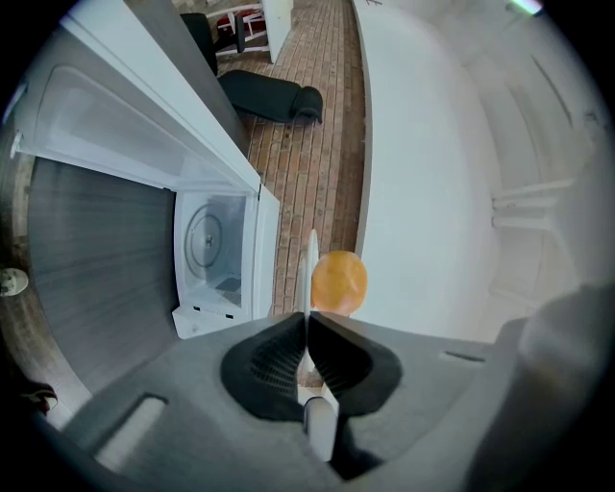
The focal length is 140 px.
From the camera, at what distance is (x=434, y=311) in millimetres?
795

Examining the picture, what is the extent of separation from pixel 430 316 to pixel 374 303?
0.553 m

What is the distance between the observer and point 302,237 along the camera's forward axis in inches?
32.23

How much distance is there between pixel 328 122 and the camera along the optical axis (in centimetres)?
74.8

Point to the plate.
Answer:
(310, 274)

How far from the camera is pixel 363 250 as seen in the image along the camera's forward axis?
2.330 ft

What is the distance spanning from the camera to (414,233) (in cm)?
71.8

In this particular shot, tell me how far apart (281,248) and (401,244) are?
0.676 m

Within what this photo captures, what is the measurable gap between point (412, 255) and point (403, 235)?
0.138 m

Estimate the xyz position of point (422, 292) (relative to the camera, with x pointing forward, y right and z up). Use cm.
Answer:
(76.6, 74.3, -31.7)

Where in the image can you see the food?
(338, 280)

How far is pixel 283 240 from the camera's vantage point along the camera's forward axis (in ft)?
2.675

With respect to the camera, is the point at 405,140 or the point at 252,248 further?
the point at 405,140

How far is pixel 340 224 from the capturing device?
2.693 ft

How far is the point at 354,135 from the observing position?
2.508 feet

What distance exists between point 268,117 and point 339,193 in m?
0.539

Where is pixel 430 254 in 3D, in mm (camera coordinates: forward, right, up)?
(739, 759, -65)
